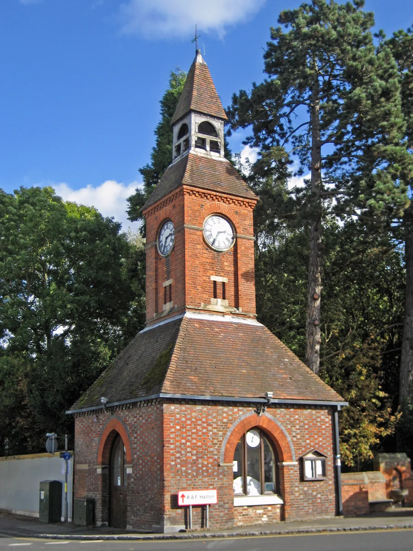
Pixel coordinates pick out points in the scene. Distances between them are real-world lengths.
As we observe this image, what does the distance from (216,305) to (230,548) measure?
9.37 metres

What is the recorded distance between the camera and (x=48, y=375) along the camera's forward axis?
1099 inches

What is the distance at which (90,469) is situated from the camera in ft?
67.3

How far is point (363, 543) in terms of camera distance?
13.5 metres

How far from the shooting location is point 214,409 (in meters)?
17.8

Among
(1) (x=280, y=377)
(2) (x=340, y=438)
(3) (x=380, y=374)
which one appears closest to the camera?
(1) (x=280, y=377)

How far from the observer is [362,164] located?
25.2 metres

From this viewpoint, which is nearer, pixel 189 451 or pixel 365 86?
pixel 189 451

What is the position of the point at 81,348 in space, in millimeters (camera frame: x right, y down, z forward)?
(-5819, 3392, 28656)

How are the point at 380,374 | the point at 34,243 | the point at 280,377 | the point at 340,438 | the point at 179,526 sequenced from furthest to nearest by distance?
the point at 34,243
the point at 380,374
the point at 340,438
the point at 280,377
the point at 179,526

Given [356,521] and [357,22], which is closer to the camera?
[356,521]

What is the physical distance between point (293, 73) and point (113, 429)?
16.2 metres

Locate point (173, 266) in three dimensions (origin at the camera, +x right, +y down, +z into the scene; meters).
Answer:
(-1.19, -0.34, 22.08)

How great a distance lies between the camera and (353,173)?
2528 cm

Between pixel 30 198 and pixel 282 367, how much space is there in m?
23.3

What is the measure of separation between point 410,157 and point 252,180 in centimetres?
849

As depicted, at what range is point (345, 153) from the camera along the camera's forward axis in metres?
26.5

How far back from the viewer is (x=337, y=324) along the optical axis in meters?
29.0

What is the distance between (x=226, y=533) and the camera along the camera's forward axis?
15930 millimetres

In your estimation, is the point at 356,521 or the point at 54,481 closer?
the point at 356,521

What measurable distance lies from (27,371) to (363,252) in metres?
17.1

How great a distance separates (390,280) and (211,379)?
1738 centimetres

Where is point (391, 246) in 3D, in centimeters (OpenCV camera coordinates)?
(866, -138, 2898)
